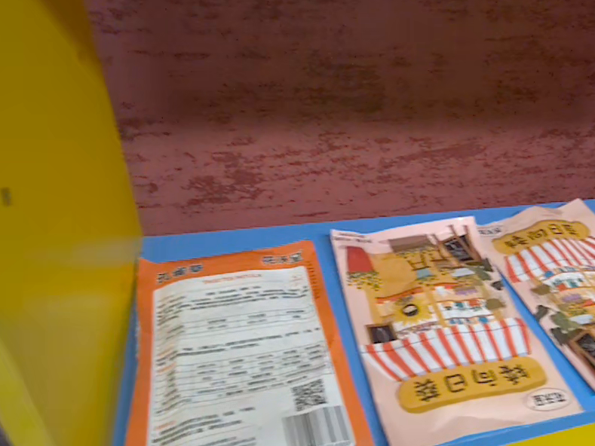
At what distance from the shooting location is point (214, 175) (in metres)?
0.523

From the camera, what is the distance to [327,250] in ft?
1.218

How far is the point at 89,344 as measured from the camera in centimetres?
25.1

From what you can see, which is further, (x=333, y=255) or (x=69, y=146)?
(x=333, y=255)

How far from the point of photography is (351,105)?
1.657ft

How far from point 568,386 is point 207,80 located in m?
0.370

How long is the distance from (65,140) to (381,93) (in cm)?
31.6

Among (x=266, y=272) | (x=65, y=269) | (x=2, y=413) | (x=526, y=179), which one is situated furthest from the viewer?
(x=526, y=179)

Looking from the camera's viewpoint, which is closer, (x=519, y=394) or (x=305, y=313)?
(x=519, y=394)

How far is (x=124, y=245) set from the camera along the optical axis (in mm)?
337

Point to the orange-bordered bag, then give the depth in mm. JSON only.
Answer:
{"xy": [243, 373], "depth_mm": 284}

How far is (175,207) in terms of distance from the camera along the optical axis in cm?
53.5

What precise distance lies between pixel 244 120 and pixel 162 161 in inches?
3.17

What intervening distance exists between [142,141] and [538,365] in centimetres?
37.6

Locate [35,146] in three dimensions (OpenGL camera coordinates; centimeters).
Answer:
(-9.2, 2.5, -22.2)

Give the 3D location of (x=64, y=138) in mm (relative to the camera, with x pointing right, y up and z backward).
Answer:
(-95, 32, -258)

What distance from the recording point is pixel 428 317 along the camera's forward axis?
306mm

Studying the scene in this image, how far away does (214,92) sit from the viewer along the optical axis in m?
0.483
